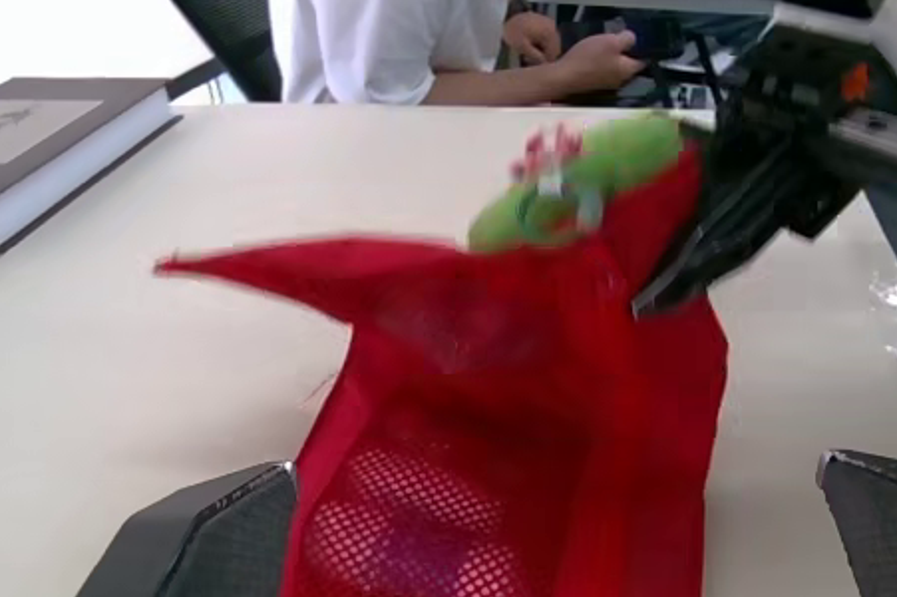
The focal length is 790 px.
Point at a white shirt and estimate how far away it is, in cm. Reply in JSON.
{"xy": [378, 8], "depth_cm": 84.6}
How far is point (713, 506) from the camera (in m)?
0.317
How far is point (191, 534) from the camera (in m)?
0.072
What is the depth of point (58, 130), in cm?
59.5
